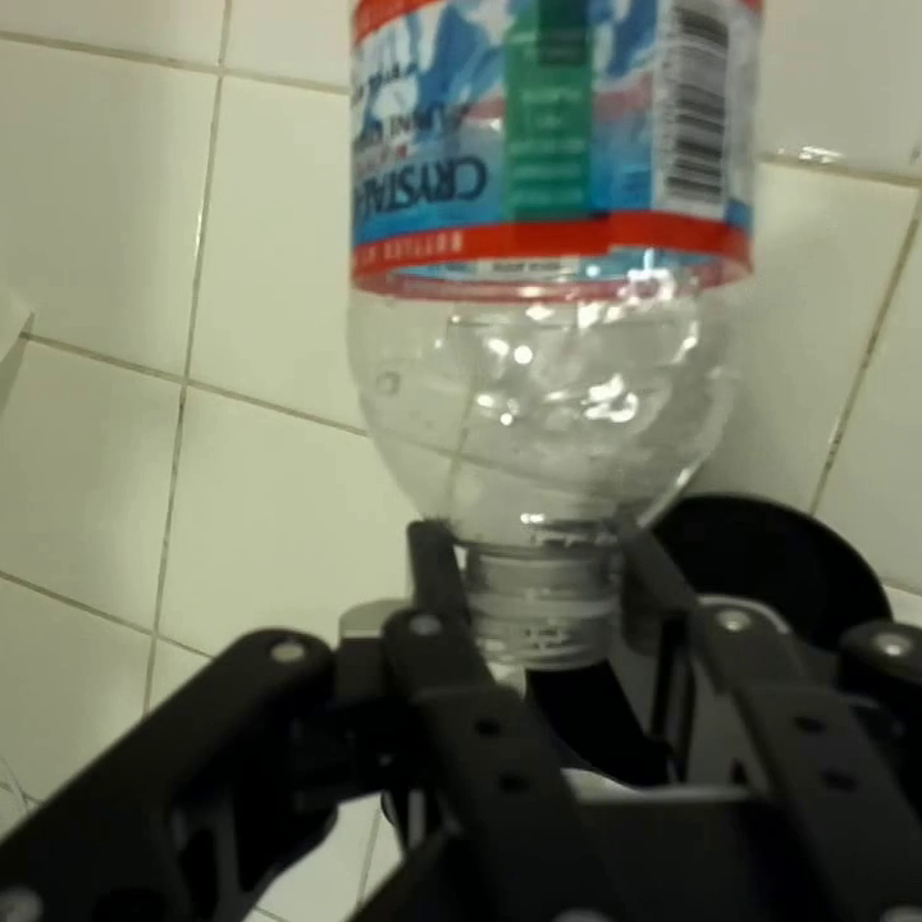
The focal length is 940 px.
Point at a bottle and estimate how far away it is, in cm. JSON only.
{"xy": [552, 113], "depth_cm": 13.0}
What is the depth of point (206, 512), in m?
0.366
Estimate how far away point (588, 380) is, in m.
0.143
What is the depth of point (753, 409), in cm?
27.8
